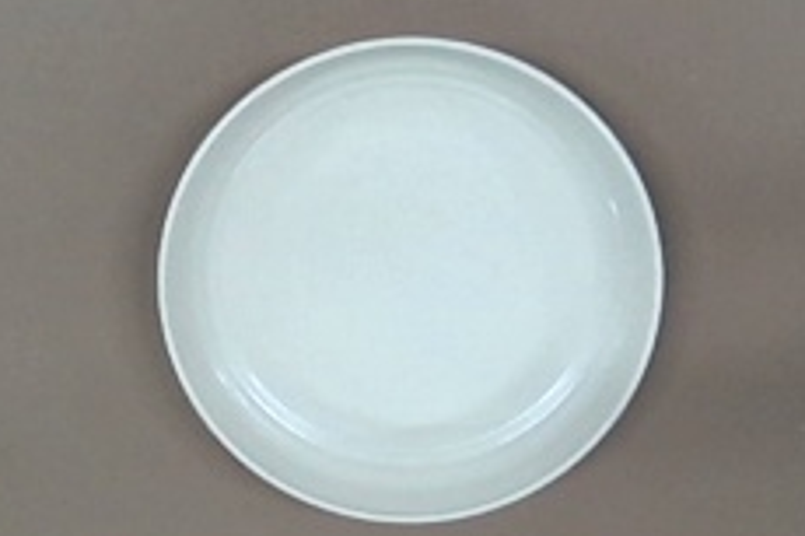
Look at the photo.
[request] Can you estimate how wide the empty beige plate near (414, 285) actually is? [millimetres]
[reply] 199 millimetres or so.
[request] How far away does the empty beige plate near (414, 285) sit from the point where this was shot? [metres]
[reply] Around 0.553 metres.
